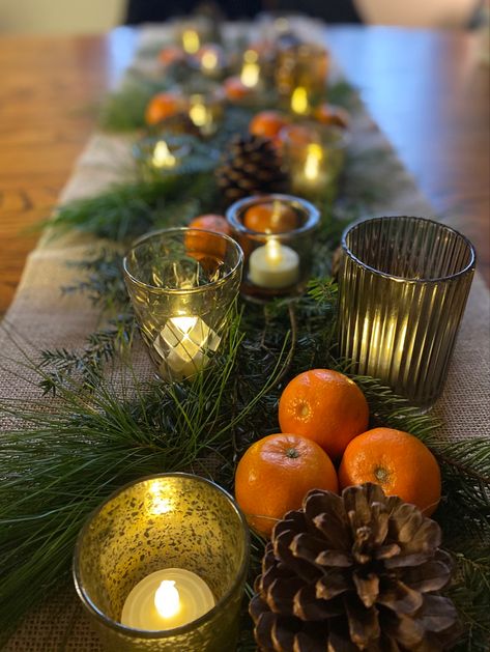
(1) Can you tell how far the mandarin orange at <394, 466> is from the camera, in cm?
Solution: Depth: 46.2 cm.
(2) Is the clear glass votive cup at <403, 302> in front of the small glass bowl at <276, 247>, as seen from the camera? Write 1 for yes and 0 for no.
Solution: 1
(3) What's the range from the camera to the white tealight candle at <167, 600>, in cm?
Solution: Close to 43.8 cm.
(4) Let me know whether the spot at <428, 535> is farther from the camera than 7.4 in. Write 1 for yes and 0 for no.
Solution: 1
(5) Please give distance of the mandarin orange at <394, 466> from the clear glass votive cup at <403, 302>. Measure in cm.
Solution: About 9.3 cm, straight-line.
